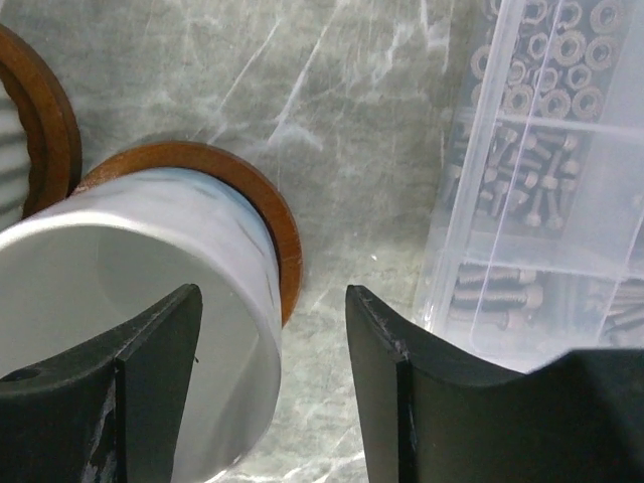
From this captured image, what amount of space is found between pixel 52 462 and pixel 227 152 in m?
0.138

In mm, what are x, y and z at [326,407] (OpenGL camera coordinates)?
(2, -88, -233)

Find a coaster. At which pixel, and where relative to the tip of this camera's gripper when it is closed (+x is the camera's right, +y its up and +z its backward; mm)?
(257, 201), offset (-10, 35, -33)

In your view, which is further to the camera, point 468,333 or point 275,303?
point 468,333

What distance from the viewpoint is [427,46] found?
0.182 m

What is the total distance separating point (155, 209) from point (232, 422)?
74mm

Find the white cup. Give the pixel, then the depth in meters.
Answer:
(107, 302), 0.183 meters

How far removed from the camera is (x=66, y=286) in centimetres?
15.6

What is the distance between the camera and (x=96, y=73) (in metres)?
0.172

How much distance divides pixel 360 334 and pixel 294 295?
3.25 inches

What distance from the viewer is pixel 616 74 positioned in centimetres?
18.5

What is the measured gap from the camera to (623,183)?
0.199m

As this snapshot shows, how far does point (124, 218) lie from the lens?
10.0cm

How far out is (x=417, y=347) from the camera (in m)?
0.090

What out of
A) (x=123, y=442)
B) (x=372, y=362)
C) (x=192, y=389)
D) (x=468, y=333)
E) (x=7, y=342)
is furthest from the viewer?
(x=468, y=333)

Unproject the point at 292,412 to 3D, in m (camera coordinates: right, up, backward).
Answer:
(-0.016, -0.091, -0.232)

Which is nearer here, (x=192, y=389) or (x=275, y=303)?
(x=275, y=303)

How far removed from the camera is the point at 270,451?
9.39 inches

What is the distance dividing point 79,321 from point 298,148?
0.113 m
